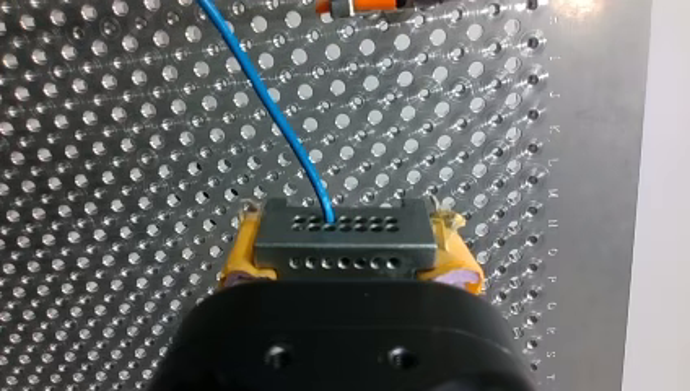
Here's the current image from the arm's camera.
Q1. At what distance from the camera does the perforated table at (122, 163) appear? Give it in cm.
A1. Roughly 32.5 centimeters from the viewpoint.

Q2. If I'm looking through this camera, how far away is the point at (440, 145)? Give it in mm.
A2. Estimated at 297 millimeters.

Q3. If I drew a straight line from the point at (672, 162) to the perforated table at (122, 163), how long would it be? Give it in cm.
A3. Roughly 34.7 centimeters.

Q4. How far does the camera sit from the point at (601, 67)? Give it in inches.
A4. Approximately 10.7 inches.

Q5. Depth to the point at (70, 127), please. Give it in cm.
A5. The depth is 31.6 centimeters.

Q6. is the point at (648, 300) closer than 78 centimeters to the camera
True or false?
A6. true

